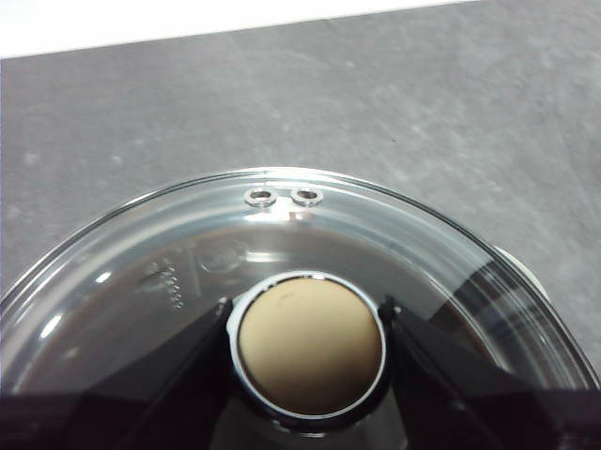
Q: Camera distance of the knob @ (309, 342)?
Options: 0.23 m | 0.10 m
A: 0.10 m
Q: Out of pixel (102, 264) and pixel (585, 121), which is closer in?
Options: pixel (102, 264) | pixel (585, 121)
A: pixel (102, 264)
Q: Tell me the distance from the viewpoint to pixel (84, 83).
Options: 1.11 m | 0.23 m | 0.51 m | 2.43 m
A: 0.51 m
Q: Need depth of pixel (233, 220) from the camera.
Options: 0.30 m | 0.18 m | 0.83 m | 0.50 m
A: 0.18 m
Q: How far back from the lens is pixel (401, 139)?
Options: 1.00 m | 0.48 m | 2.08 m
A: 0.48 m
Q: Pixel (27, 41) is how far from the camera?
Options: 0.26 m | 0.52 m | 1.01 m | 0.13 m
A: 0.52 m
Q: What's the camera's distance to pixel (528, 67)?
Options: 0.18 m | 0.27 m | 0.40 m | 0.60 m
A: 0.60 m
